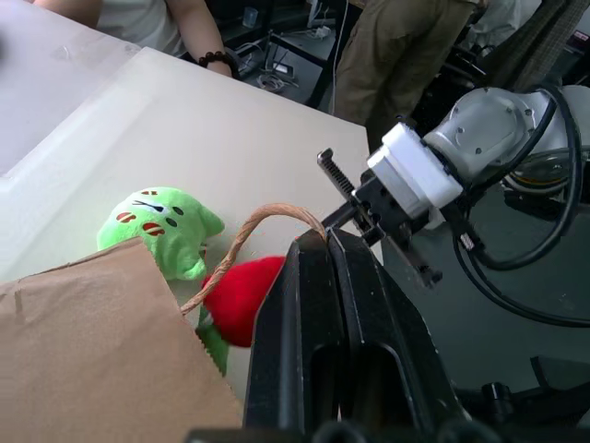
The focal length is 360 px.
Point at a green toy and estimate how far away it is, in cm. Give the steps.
Pixel: (172, 223)
Edge pixels: (114, 208), (200, 247)
Apparent span = √((200 − 114)² + (247 − 208)²) = 94 px
Real span ≈ 6.6 cm
Depth = focal length × real span ÷ apparent span = 360 × 6.6 ÷ 94 = 25.3 cm
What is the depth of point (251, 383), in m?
0.058
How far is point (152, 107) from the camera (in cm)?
43.1
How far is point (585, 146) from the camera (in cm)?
23.2
